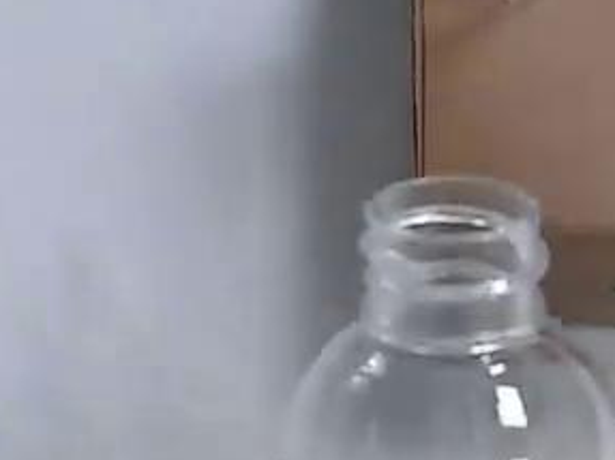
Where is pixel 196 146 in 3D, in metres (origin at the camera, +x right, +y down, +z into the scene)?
(-0.032, -0.024, 0.289)

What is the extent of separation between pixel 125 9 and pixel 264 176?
7.5 centimetres

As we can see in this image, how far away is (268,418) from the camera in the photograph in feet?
0.815

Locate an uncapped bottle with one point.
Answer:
[444,354]

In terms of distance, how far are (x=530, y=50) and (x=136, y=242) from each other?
141 mm

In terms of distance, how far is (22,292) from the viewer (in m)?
0.271

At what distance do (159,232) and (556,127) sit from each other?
12.7 cm

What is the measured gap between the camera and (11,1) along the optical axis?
31.9 centimetres

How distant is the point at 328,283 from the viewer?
265mm

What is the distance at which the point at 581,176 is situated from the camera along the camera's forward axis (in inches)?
11.65

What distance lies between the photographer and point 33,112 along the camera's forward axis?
29.8 cm

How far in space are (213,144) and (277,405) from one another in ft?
0.271

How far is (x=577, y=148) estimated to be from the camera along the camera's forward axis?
0.987ft

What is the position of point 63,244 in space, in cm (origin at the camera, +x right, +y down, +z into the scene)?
(-6.7, 0.5, 27.6)

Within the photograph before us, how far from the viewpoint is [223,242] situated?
27.3 centimetres
